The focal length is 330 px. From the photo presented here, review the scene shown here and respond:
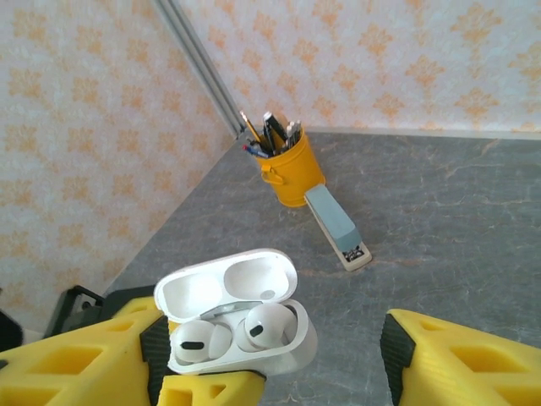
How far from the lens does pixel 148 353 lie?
0.263ft

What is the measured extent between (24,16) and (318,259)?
0.62 metres

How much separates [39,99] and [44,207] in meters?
0.20

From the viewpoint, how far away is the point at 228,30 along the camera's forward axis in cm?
69.6

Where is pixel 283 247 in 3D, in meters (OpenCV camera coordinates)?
(0.016, 0.075, 0.530)

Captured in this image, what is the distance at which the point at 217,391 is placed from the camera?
12.4cm

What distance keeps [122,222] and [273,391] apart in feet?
1.68

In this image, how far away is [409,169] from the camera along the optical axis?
53.3 cm

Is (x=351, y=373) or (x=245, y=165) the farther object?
(x=245, y=165)

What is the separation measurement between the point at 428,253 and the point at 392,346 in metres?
0.38

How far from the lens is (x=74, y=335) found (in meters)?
0.07

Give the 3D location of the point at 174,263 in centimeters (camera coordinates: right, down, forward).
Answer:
(-18.4, 11.7, 61.2)

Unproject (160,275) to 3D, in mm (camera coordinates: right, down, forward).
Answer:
(-210, 139, 609)

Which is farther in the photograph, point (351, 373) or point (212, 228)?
point (212, 228)

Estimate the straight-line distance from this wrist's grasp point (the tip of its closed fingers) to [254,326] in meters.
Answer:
0.03

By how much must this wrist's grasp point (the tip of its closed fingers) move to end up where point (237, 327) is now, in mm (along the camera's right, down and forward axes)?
(-15, 15, 36)

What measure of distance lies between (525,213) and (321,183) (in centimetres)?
29.0

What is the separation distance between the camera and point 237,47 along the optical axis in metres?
0.72

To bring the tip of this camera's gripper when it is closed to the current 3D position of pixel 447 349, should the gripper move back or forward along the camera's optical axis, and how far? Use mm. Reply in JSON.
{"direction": "back", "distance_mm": 26}

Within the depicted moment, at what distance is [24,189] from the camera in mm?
586

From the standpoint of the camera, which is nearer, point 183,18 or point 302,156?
point 302,156

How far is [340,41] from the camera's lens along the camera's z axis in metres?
0.57

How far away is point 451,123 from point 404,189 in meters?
0.17

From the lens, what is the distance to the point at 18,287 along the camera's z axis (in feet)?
1.97

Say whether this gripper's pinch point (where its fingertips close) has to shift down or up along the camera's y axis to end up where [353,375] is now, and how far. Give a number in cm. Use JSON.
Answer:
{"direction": "down", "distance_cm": 15.7}

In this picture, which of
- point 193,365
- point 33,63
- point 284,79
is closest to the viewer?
point 193,365

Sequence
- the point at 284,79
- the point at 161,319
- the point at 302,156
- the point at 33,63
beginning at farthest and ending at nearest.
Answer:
the point at 284,79
the point at 33,63
the point at 302,156
the point at 161,319
